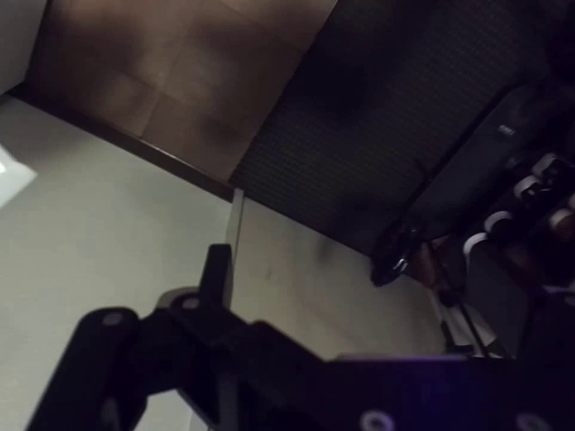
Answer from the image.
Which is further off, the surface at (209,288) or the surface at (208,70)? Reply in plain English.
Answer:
The surface at (208,70) is further away.
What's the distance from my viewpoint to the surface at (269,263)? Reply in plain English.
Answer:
About 1.50 meters from the camera.
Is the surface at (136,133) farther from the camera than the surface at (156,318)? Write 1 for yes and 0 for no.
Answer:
1
